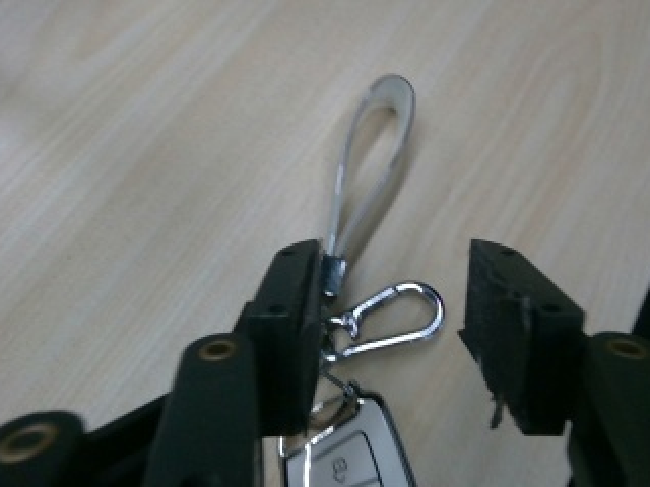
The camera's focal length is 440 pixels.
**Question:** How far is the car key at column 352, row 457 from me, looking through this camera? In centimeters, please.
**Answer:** 12.6cm

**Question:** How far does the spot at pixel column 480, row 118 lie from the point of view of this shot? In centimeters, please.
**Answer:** 17.5cm

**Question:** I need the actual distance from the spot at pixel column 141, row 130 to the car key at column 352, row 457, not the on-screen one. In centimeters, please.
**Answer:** 14.3cm

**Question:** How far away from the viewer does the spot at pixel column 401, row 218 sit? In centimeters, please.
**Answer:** 16.2cm

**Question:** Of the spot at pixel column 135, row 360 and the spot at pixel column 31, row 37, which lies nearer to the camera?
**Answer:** the spot at pixel column 135, row 360

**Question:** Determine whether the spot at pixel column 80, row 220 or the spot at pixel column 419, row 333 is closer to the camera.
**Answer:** the spot at pixel column 419, row 333

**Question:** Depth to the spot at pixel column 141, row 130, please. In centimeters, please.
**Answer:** 18.0cm

